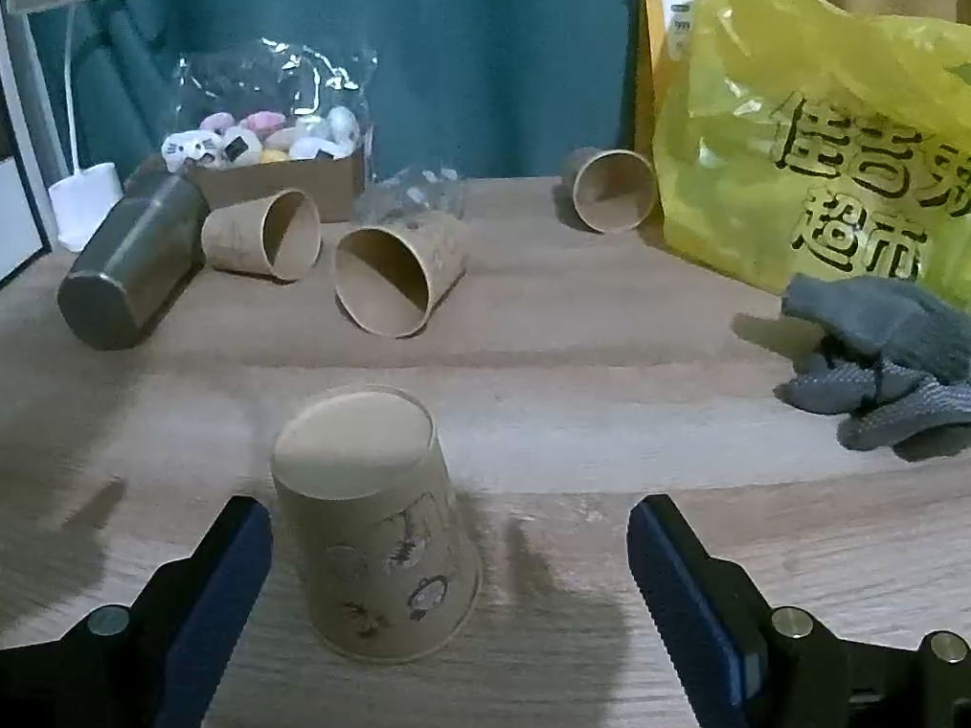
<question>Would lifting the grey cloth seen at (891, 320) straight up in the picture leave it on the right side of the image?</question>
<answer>Yes.</answer>
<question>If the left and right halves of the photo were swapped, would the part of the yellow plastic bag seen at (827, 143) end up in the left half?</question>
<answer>Yes.</answer>
